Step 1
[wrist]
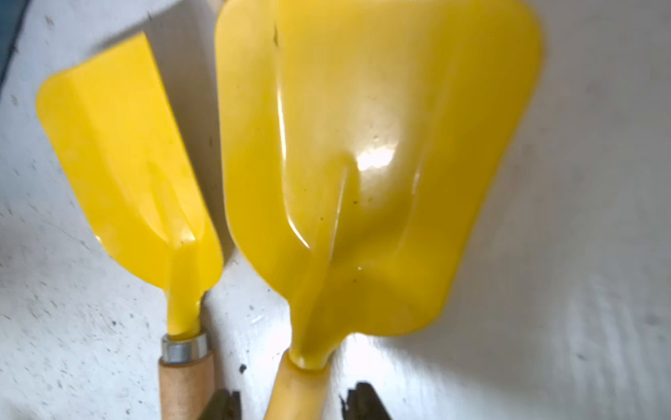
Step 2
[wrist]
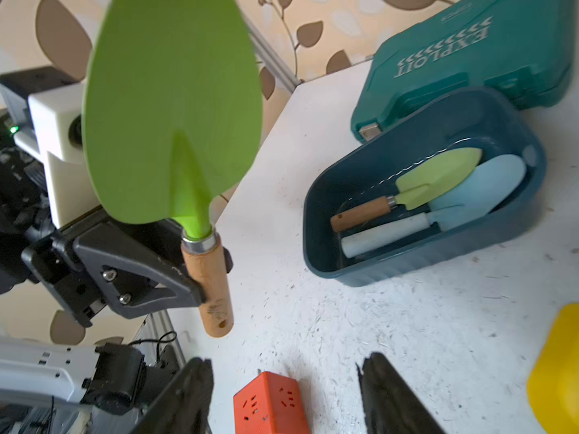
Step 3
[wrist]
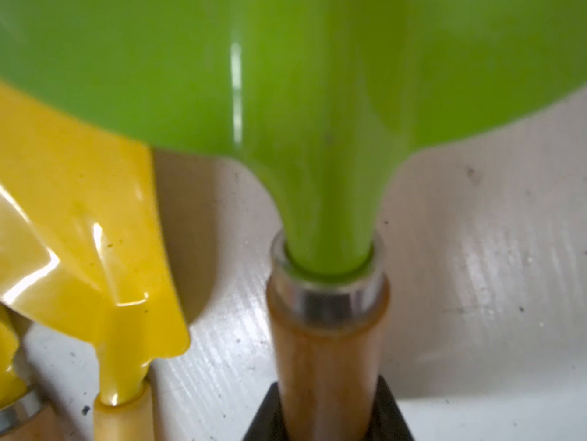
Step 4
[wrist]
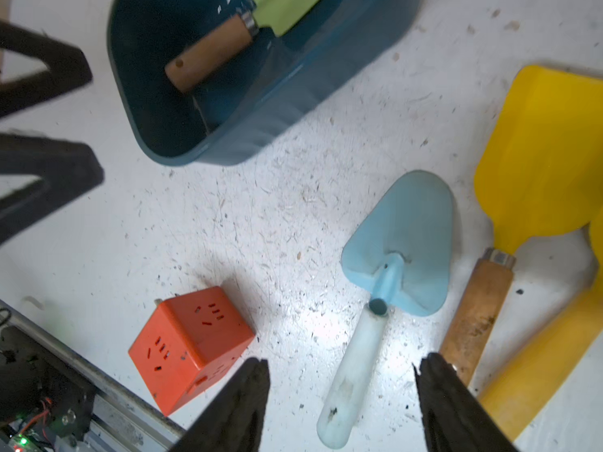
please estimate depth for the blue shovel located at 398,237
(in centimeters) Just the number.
18.1
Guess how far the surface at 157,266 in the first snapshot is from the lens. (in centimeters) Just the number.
13.1
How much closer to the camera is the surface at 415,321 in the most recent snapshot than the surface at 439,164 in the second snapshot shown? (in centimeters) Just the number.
14.1
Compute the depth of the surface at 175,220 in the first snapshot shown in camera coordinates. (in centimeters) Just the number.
12.2
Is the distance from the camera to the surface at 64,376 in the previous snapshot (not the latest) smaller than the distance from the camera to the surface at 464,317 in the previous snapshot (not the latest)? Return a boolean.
false
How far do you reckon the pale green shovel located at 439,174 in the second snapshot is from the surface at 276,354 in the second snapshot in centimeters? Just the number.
30.3
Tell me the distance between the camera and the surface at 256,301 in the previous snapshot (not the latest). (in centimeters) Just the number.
9.3
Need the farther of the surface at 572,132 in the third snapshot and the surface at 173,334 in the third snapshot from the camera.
surface at 173,334 in the third snapshot
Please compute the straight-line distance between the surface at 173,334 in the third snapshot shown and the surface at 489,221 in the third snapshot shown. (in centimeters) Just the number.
9.3
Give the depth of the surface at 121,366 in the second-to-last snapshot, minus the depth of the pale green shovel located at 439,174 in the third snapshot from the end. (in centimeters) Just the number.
-21.8
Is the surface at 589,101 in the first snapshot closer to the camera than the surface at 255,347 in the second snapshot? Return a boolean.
true
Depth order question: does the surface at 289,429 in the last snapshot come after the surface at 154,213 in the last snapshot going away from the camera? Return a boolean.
false
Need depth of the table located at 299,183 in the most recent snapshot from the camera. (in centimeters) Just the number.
23.5
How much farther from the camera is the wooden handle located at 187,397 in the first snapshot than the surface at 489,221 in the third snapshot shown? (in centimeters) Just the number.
5.4
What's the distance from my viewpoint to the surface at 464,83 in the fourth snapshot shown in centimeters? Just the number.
17.3
